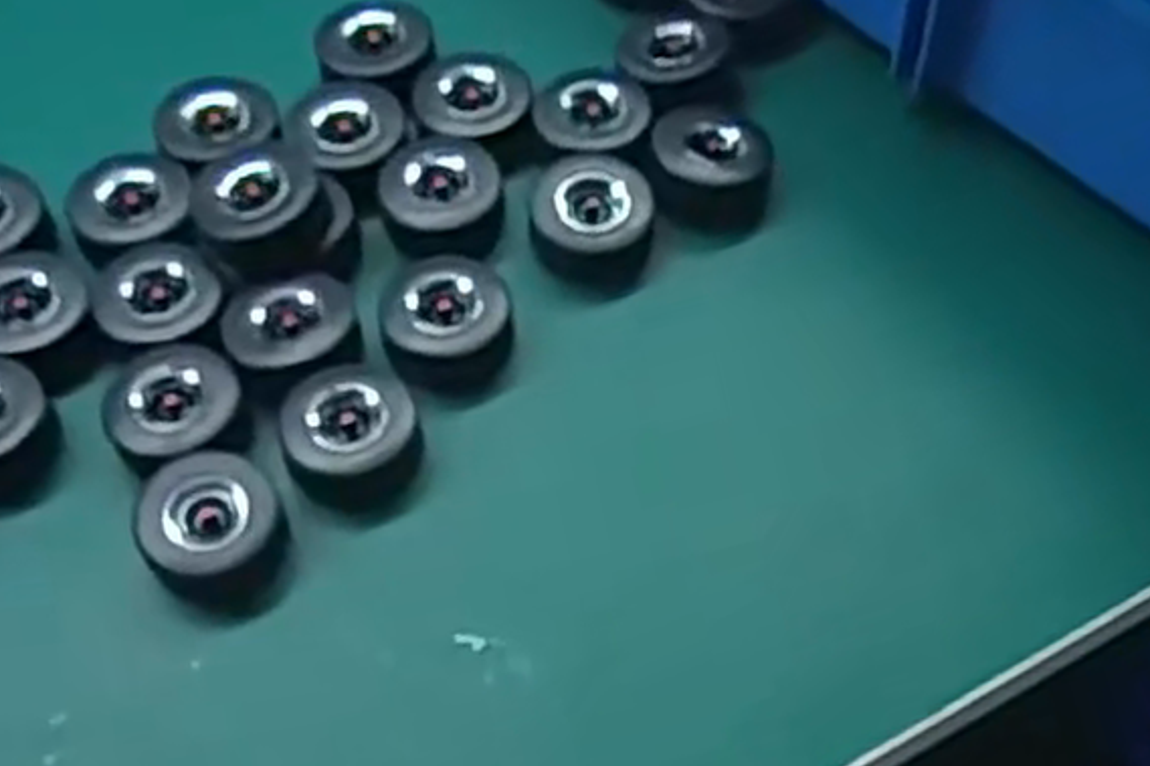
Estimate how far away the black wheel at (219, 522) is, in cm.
39.8
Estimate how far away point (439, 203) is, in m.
0.450
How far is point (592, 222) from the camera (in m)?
0.445
